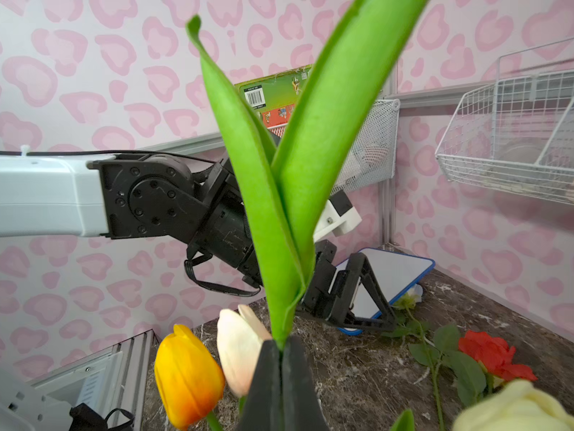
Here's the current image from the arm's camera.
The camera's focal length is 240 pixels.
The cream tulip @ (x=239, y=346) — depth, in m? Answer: 0.127 m
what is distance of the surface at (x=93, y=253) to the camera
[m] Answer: 0.496 m
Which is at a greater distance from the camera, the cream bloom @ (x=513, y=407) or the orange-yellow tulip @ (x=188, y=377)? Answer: the orange-yellow tulip
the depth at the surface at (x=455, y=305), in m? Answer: 0.530 m
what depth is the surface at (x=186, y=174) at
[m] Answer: 0.204 m
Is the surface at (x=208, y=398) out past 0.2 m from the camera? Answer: no
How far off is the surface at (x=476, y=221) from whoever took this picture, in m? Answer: 0.560 m
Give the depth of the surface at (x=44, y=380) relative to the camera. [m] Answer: 0.498 m
